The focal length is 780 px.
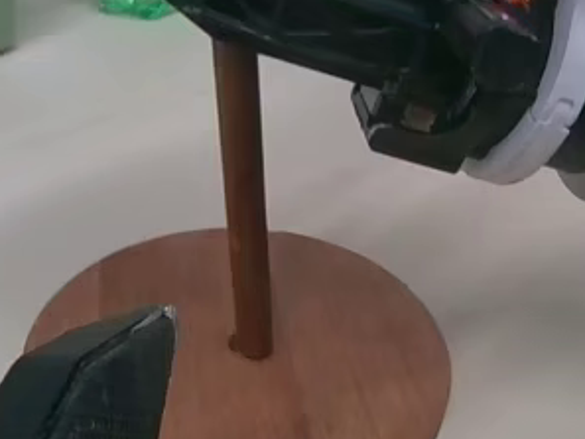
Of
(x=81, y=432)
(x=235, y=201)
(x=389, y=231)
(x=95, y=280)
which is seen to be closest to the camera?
(x=81, y=432)

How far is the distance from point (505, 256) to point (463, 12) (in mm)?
176

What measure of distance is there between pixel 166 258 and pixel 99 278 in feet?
0.085

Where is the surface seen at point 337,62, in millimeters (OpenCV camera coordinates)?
(11, -37, 188)

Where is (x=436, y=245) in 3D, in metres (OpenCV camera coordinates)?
(0.063, 0.011, 0.336)

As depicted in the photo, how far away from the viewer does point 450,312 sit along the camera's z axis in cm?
29.8

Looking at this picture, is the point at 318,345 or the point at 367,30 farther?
the point at 318,345

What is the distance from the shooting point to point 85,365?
78 mm

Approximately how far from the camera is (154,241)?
30.8cm

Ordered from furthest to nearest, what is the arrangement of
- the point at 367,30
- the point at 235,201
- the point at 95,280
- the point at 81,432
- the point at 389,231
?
1. the point at 389,231
2. the point at 95,280
3. the point at 235,201
4. the point at 367,30
5. the point at 81,432

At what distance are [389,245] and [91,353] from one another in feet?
0.856

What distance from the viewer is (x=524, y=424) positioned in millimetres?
250

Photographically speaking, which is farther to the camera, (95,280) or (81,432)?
(95,280)

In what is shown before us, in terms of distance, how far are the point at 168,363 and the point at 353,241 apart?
23.8 cm

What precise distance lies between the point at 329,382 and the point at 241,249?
0.170ft

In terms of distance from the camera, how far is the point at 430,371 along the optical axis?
0.254m

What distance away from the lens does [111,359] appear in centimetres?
8.1

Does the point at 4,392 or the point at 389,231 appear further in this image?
the point at 389,231

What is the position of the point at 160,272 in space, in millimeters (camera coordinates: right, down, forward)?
(-47, 20, 290)

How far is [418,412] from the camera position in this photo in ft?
0.783

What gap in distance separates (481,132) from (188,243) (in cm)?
14.7

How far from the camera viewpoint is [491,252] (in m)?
0.334

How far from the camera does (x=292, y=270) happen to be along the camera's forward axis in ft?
0.967
